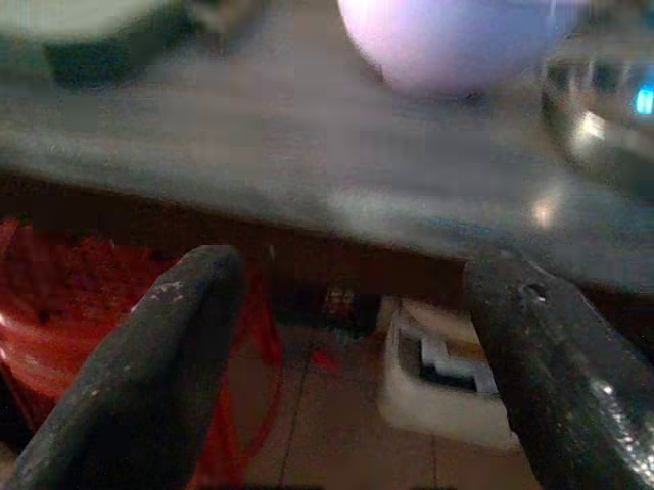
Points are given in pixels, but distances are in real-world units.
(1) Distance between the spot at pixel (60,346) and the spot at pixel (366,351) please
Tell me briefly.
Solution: roughly 62.2 cm
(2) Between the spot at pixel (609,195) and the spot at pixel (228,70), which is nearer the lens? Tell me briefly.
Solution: Looks like the spot at pixel (609,195).
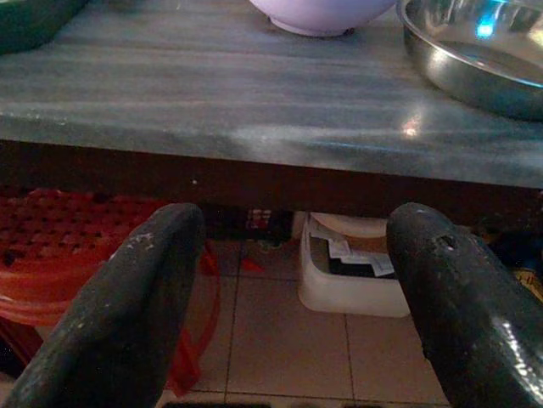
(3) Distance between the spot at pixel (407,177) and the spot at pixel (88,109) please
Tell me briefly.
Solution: roughly 17.6 cm
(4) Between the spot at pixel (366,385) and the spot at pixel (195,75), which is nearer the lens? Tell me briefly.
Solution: Looks like the spot at pixel (195,75).
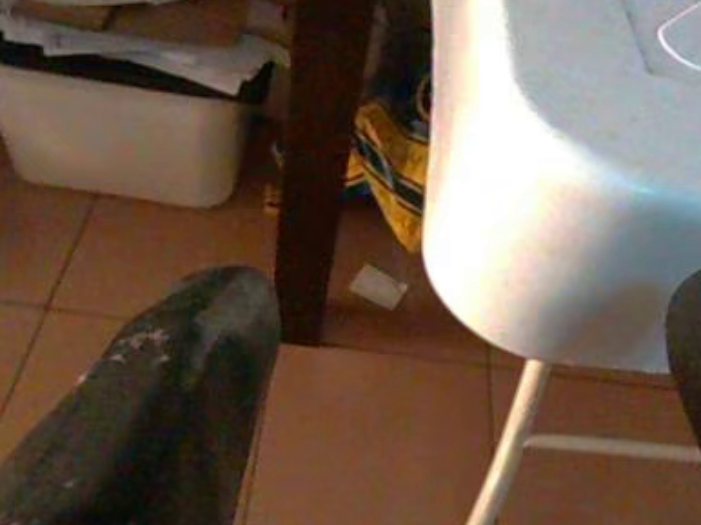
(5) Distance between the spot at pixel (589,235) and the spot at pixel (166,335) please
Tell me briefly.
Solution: roughly 6.5 cm
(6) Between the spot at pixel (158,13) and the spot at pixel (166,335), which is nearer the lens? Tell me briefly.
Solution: Looks like the spot at pixel (166,335).
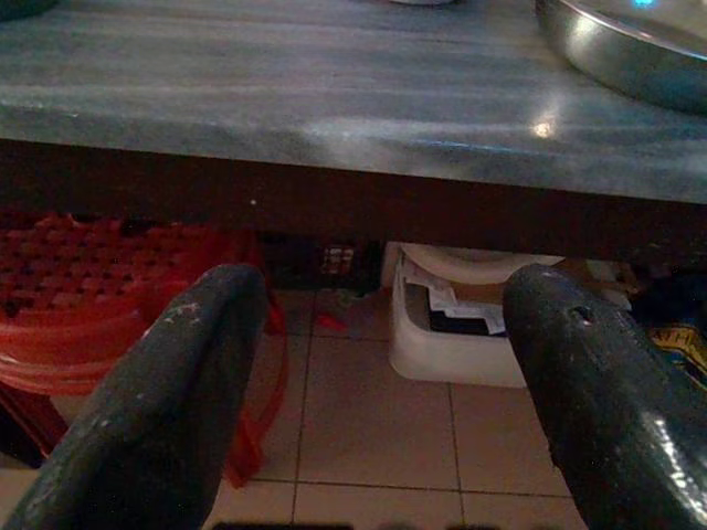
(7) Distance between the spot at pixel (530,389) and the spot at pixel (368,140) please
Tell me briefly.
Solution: roughly 12.1 cm
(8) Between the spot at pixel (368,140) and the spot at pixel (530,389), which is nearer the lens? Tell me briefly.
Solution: Looks like the spot at pixel (530,389).
